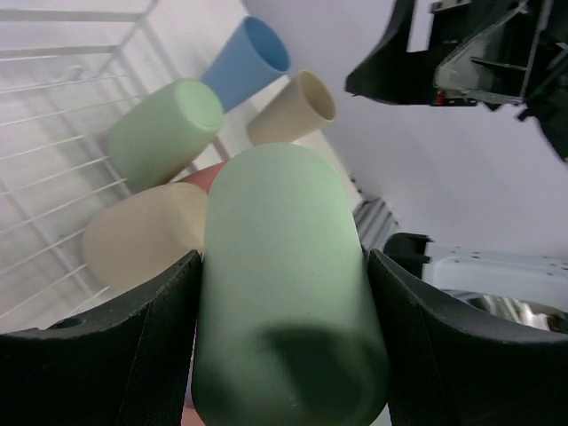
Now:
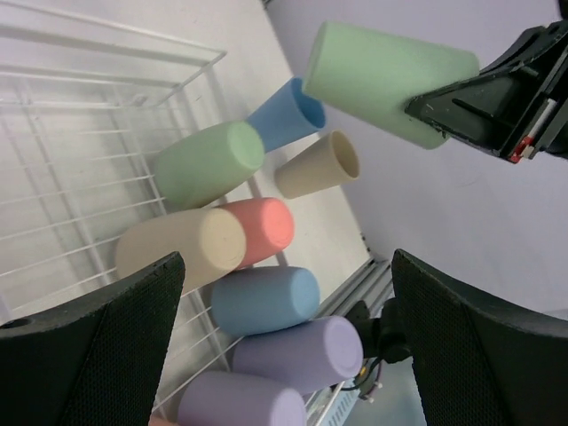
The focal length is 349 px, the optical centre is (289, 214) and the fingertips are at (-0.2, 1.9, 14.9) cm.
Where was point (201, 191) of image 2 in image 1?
[163, 164]
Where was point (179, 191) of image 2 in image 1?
[140, 168]
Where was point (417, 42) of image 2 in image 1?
out of view
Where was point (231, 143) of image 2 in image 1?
[182, 106]
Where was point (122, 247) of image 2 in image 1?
[88, 240]
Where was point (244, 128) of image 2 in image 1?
[194, 86]
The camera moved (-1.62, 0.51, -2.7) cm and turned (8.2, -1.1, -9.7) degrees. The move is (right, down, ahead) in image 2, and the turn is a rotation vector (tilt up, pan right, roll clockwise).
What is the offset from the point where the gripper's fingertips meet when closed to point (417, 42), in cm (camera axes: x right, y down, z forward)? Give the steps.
Match in image 1: out of view, so can't triangulate
Depth by eye ≈ 27.0 cm
Right of the camera ≈ 10.1 cm
Down from the camera ≈ -13.5 cm
From the fingertips = (right, down, depth) − fingertips = (10.1, -13.5, 27.0) − (-0.2, 1.9, 14.9) = (10.3, -15.4, 12.1) cm
If I closed now, would that point be between the fingertips? no
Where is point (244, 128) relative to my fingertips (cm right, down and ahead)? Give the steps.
Match in image 1: (194, 86)
Lens distortion: small
With the camera's turn undone = (194, 86) rotated by (-8.2, 1.1, 9.7) degrees = (223, 128)
Disparity in x = 223 − 244 = -21 px
Pixels from centre = 223 − 289 = -66 px
Depth = (focal length × move right − pixels from centre × move ahead) / disparity = (349 × (-1.62) − (-66) × (-2.7)) / (-21) = (-565.38 − 178.2) / (-21) = -743.58 / (-21) = 35.4 cm
Right of the camera = (x − centre x) × depth / focal length = (244 − 289) × 35.4 / 349 = -4.6 cm
Down from the camera = (y − centre y) × depth / focal length = (128 − 214) × 35.4 / 349 = -8.7 cm
From the fingertips = (right, down, depth) − fingertips = (-4.6, -8.7, 35.4) − (-0.2, 1.9, 14.9) = (-4.4, -10.6, 20.5) cm
If I closed now, would that point be between the fingertips? no
